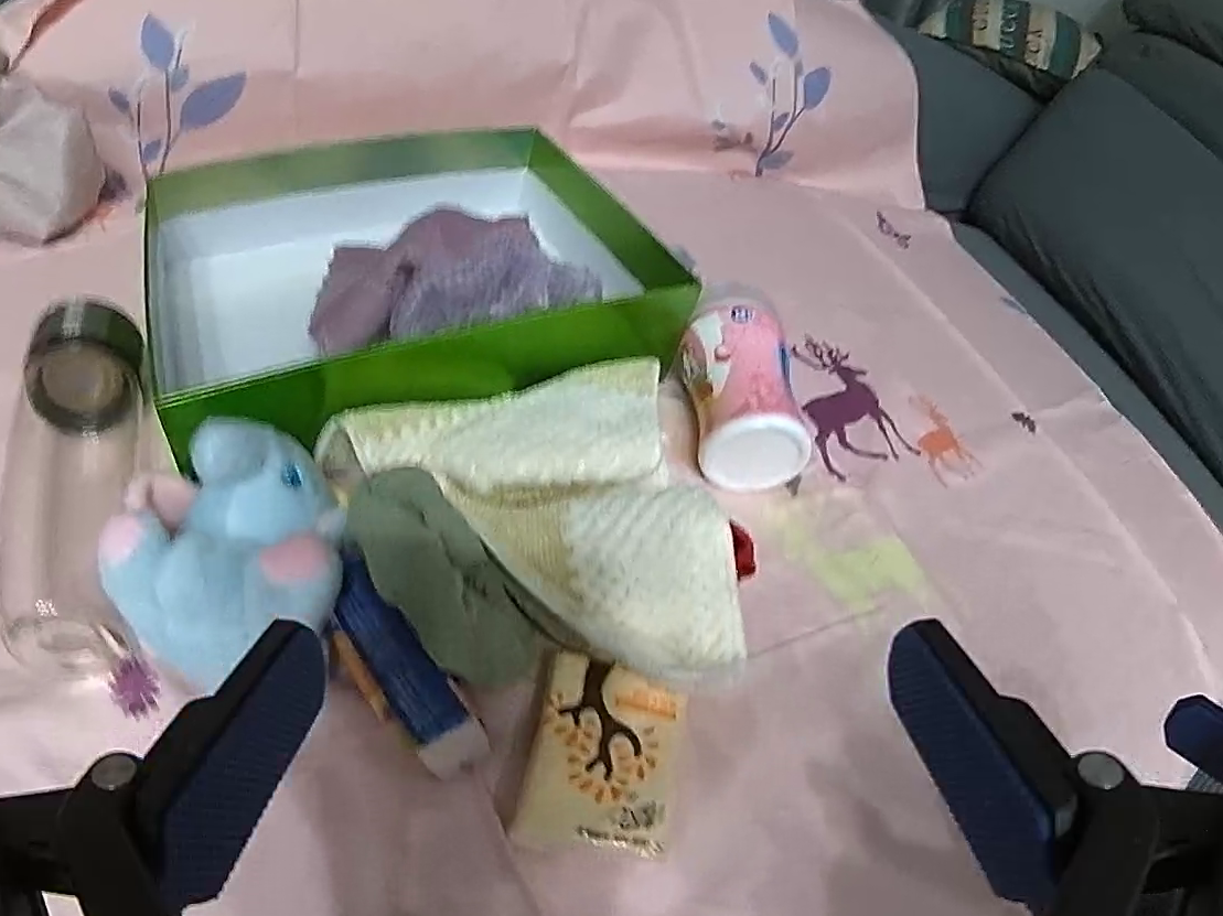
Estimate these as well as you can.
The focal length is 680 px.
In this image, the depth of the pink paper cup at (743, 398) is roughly 33 cm.
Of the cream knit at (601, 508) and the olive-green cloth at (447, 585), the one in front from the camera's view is the olive-green cloth.
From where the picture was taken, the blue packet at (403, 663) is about 20 cm away.
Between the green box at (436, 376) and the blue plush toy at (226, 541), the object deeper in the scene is the green box.
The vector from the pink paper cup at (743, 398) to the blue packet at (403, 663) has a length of 20 cm.
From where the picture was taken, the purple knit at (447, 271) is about 27 cm away.
